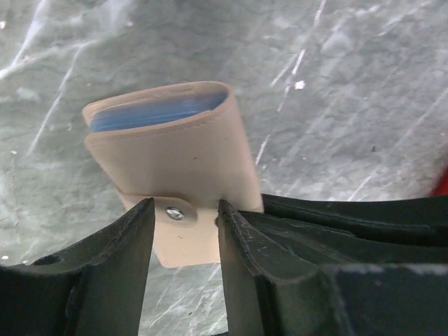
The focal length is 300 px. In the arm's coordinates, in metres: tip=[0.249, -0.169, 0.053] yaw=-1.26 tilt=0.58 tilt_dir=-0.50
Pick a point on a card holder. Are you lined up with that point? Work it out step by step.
Card holder: at (166, 141)
Going straight down, the gripper lands at: (185, 205)
Offset right in the image: about -0.010 m
Offset up in the image: about 0.037 m
Image right, in the arm's axes = (cos(yaw), sin(yaw)) = (cos(-1.26), sin(-1.26)) = (0.306, -0.952)
Image up, in the arm's axes = (-sin(yaw), cos(yaw)) = (0.952, 0.306)
Move = offset right * image right + offset up * image up = -0.010 * (0.306, -0.952) + 0.037 * (0.952, 0.306) = (0.032, 0.021) m
Goal = tip + move = (0.249, -0.169) + (0.032, 0.021) = (0.281, -0.148) m
Distance to move = sqrt(0.032^2 + 0.021^2) = 0.038 m
Lined up (within 0.02 m)? 0.038 >= 0.02, so no
